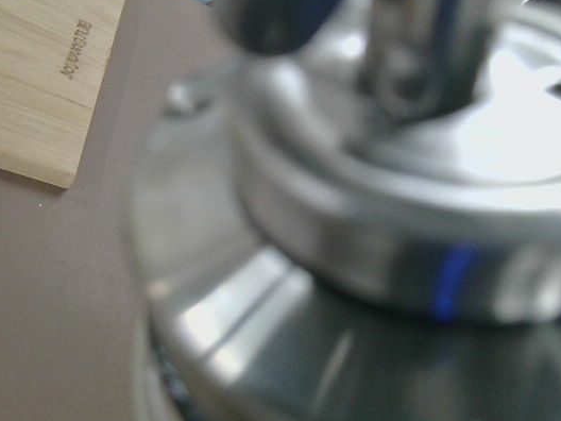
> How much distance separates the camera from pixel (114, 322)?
30.1 cm
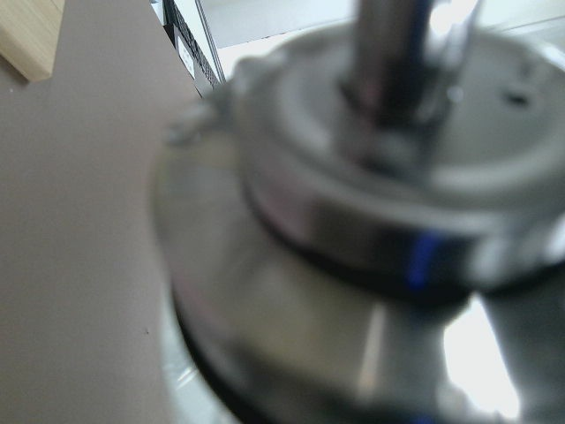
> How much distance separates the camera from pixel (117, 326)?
33.5 cm
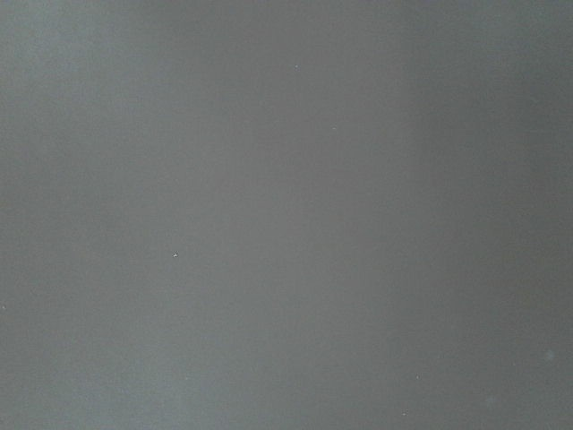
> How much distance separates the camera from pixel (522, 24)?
36.0 cm
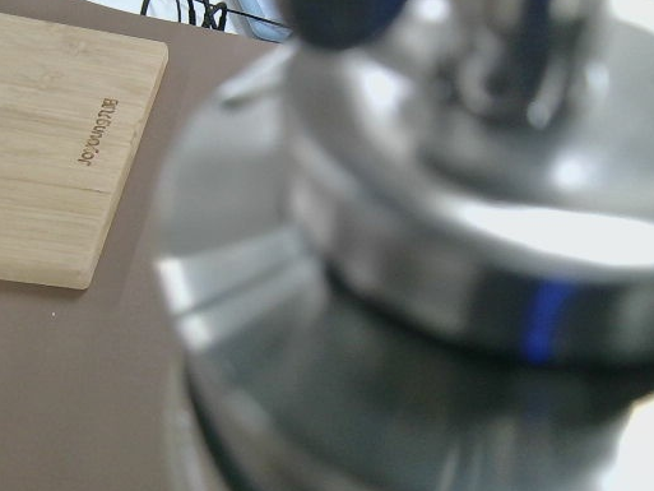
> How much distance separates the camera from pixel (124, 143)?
40.4 cm
